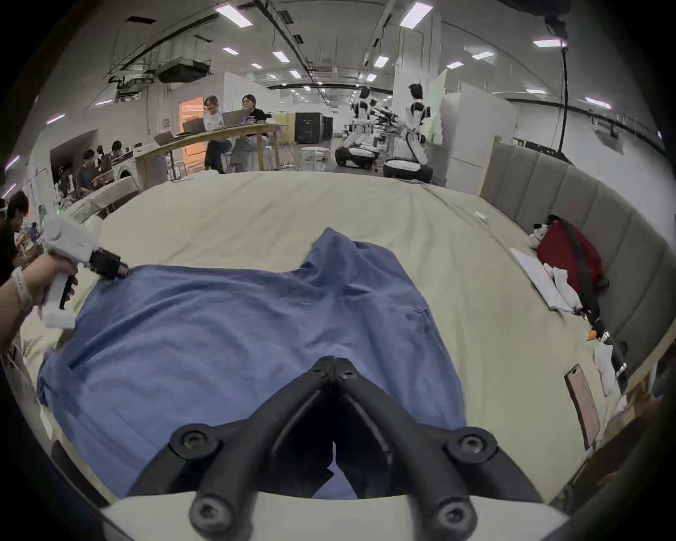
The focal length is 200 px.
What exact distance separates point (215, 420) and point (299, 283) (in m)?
0.19

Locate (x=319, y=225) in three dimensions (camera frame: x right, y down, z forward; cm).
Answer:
(-4.0, -10.1, 43.5)

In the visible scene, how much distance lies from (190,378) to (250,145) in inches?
102.14

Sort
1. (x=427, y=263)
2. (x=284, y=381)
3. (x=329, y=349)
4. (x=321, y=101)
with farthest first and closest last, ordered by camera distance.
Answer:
(x=321, y=101), (x=427, y=263), (x=329, y=349), (x=284, y=381)

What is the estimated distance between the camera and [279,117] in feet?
19.08

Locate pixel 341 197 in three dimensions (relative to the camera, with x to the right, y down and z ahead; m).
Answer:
(0.010, -0.229, 0.596)

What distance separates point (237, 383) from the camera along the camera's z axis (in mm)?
161

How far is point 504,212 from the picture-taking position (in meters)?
0.70

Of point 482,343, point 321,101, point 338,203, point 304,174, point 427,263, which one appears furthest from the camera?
point 321,101

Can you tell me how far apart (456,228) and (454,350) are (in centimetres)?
40.1

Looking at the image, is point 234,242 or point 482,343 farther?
point 234,242

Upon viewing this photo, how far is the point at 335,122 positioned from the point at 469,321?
8219mm

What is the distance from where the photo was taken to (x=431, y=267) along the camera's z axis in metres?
0.34

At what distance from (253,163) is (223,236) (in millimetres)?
2417

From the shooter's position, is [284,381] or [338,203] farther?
[338,203]

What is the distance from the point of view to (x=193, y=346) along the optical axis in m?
0.18

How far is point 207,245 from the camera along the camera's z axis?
35.0 cm

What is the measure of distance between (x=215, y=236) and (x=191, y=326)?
24.2 cm

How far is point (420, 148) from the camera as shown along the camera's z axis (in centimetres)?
234.7

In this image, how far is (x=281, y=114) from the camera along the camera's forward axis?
18.910 ft

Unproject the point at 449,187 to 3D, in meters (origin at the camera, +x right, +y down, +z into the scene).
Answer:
(1.701, -1.261, 2.584)

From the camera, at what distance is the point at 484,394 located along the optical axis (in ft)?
0.53

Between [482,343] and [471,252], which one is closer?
[482,343]
